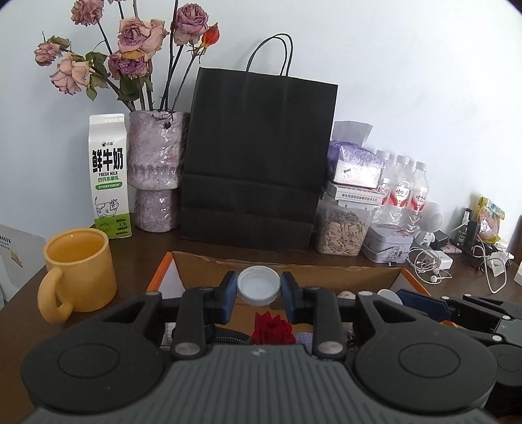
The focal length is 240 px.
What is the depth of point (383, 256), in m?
0.457
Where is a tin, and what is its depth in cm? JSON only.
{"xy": [387, 243], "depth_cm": 45.0}
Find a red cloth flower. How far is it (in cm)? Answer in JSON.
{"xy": [272, 329], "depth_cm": 20.7}
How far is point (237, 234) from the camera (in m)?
0.460
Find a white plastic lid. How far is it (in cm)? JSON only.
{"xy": [259, 284], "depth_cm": 14.0}
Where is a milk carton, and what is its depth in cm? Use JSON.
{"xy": [109, 176], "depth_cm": 36.3}
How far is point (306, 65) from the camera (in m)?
0.448
